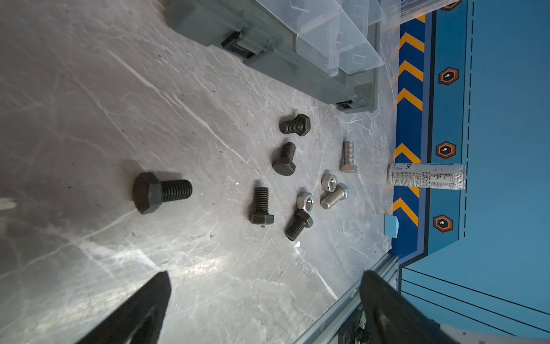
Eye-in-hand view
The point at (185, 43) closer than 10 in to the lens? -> yes
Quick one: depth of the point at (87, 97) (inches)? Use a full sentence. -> The point at (87, 97) has a depth from the camera of 4.3 in.
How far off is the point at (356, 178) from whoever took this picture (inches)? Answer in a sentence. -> The camera's distance to the point at (356, 178) comes out to 15.7 in.
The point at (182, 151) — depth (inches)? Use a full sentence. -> The camera sees the point at (182, 151) at a depth of 5.9 in.
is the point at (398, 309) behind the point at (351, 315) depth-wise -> no
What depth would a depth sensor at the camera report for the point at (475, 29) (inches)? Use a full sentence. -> The image puts the point at (475, 29) at a depth of 21.6 in.
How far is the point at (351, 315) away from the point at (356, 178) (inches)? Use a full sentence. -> The actual distance between the point at (351, 315) and the point at (356, 178) is close to 9.8 in.
